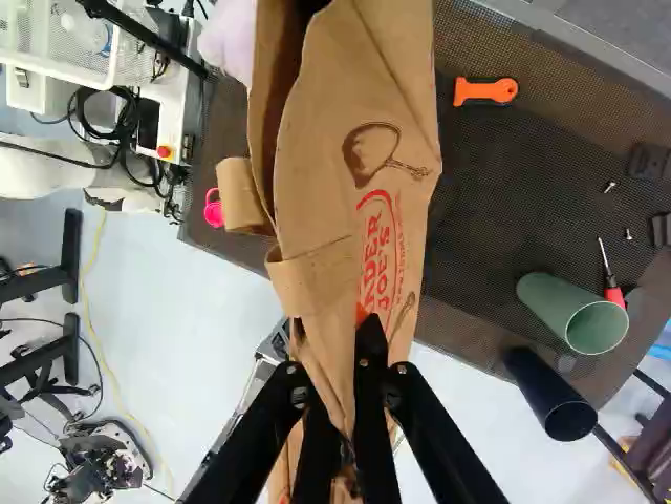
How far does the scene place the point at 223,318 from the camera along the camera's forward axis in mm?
1410

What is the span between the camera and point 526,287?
497 millimetres

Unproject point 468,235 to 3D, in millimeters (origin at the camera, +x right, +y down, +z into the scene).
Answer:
(252, -54, 516)

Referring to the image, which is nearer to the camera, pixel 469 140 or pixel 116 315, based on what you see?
pixel 469 140

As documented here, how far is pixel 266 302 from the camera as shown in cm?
135.2

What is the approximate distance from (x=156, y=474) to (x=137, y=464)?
0.752 feet

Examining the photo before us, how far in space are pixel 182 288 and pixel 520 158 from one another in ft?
5.163

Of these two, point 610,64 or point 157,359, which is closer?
point 610,64

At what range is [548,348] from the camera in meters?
0.562

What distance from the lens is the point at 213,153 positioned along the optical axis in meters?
0.535

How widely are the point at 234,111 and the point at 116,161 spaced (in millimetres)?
418

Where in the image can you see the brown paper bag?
[350,190]

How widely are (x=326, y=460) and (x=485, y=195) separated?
0.531 metres

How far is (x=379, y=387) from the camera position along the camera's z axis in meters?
0.116

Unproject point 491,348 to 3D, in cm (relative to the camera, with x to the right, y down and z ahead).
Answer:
(33.7, 19.9, 57.9)

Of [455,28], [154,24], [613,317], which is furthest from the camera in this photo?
[154,24]

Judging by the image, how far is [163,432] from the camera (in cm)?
170.5

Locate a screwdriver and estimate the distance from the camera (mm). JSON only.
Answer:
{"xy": [612, 278], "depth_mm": 491}

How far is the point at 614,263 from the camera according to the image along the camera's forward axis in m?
0.494
